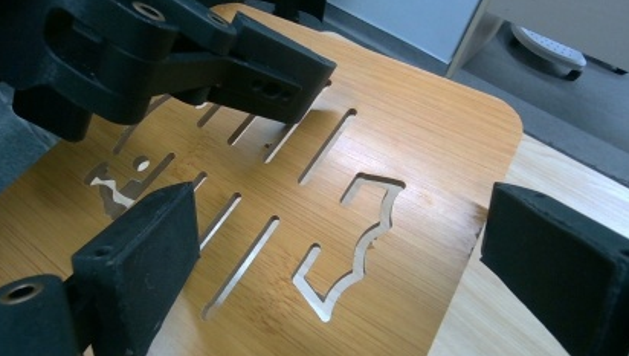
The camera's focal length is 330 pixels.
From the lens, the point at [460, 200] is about 3.5in away.
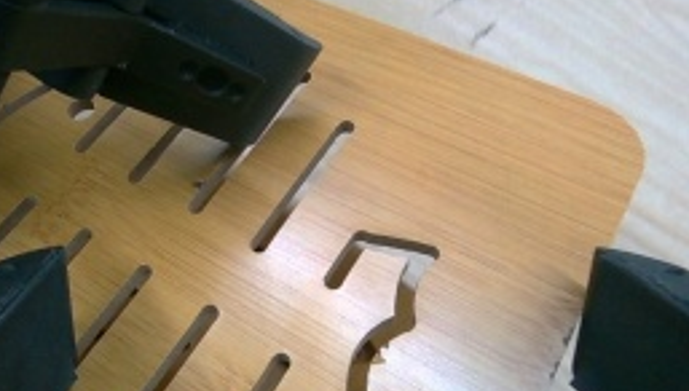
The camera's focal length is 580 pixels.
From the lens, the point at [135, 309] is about 3.5in away.
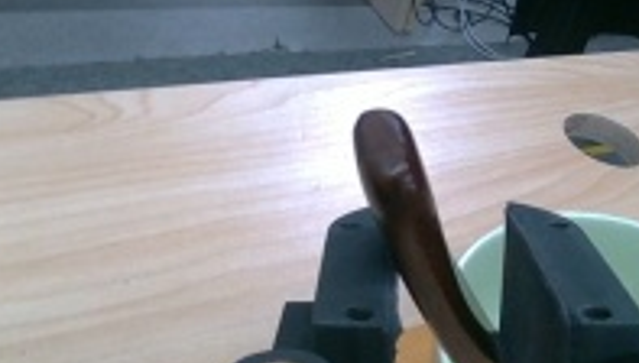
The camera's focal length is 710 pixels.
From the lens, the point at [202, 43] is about 59.9in away.
